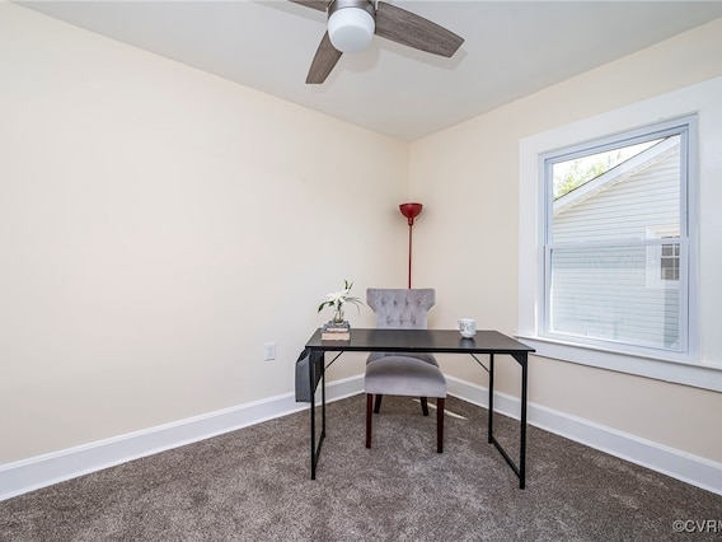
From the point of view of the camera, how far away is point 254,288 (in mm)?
2324

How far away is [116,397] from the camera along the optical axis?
1786 mm

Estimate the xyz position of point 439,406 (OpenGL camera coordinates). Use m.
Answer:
(0.47, -0.83, -1.95)

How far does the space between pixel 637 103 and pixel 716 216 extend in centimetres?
78

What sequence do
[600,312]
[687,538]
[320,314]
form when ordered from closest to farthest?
[687,538]
[600,312]
[320,314]

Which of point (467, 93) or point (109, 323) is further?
point (467, 93)

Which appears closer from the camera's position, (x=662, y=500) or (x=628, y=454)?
(x=662, y=500)

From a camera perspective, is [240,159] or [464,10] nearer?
[464,10]

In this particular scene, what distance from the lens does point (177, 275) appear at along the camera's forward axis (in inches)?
78.2

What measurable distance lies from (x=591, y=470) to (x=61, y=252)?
3.15 metres

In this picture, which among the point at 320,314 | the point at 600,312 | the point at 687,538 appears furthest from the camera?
the point at 320,314

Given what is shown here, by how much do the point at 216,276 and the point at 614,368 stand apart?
8.62 ft

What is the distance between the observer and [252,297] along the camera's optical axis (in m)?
2.31

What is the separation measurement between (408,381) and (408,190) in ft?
6.88

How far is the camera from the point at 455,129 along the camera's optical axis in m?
2.93

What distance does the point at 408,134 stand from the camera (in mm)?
3117

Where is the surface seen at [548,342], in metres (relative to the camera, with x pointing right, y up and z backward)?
(1.32, -0.51, -2.31)

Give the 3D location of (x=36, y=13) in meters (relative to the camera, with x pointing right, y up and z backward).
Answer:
(-1.68, 1.33, -1.55)

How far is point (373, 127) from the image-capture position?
2.96m

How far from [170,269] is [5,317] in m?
0.77

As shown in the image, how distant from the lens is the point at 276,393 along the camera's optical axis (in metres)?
2.42

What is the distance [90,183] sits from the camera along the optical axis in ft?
5.56

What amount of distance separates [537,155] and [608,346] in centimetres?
140
